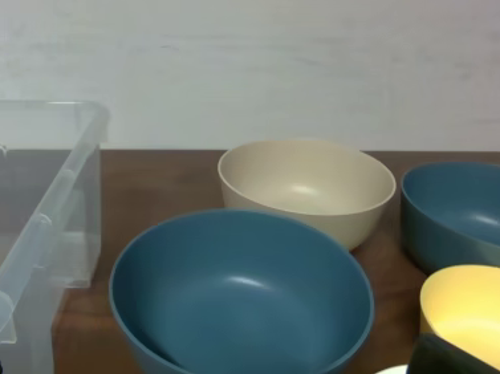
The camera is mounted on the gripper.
If the gripper moves right in the camera's view, relative to the yellow cup is it heading toward it or away from it?
=> toward it
Hand placement for shoving the yellow cup away from the gripper: left or right side of it, from the camera's view?
=> left
Drag the dark blue bowl at (490, 215) horizontally toward the nearest side edge of the frame. Which of its sides is at the front, right or left?
=> right
